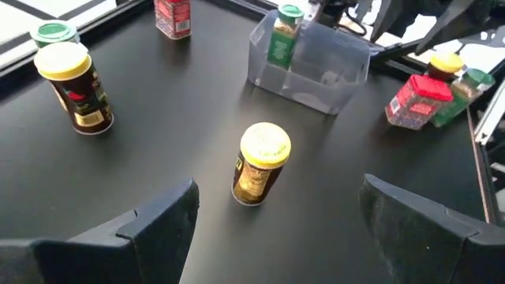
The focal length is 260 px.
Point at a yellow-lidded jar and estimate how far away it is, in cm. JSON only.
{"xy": [265, 142], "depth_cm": 26.9}
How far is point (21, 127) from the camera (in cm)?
37.4
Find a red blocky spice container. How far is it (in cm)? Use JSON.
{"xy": [424, 94], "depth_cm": 48.5}
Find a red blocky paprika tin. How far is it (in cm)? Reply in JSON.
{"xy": [170, 11], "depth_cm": 51.4}
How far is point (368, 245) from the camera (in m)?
0.366
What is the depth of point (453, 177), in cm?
49.1
